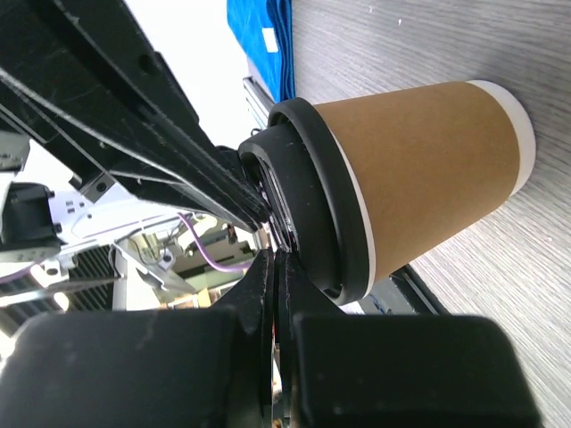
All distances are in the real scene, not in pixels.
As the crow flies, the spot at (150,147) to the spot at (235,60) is 672 mm.
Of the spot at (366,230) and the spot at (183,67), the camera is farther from the spot at (183,67).
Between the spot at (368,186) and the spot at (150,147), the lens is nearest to the spot at (368,186).
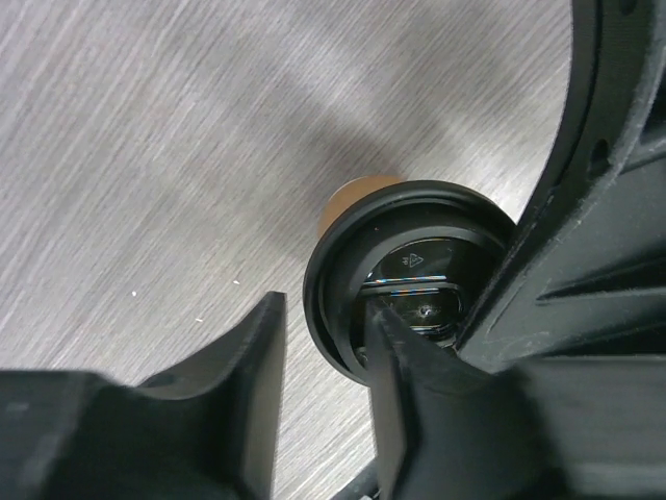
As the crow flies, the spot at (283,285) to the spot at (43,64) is 167 mm.
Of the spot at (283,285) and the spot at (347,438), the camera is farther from the spot at (347,438).
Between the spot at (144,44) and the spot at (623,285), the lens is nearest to the spot at (623,285).
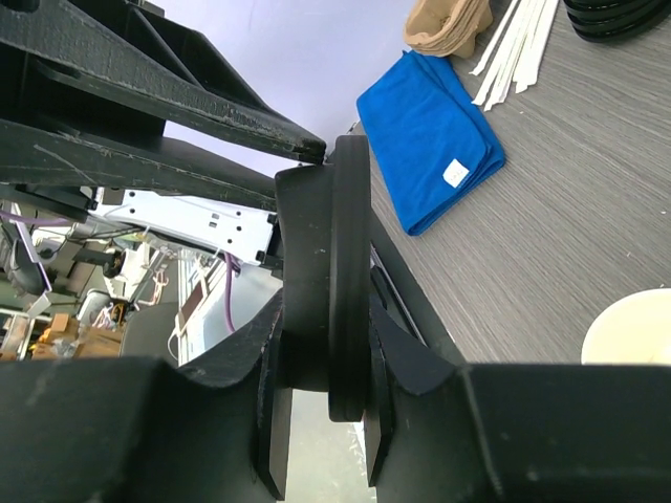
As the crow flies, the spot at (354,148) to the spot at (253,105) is 52 mm.
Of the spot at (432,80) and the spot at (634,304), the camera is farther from the spot at (432,80).
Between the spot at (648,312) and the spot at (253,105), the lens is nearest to the spot at (253,105).
